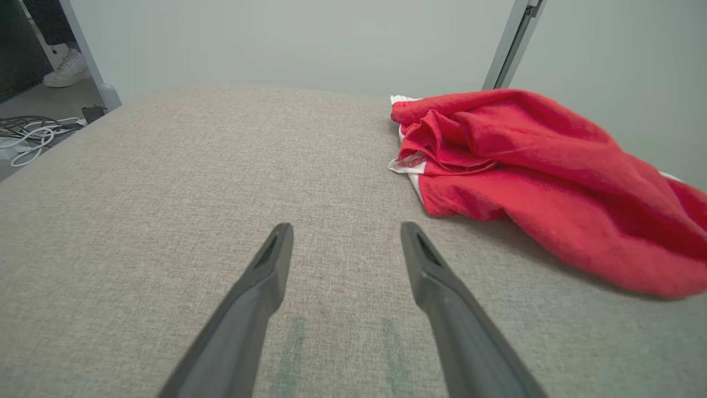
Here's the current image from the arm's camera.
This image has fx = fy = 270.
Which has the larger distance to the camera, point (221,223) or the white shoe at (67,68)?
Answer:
The white shoe at (67,68).
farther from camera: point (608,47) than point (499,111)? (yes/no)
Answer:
Yes.
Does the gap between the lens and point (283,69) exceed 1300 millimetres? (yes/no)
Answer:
No.
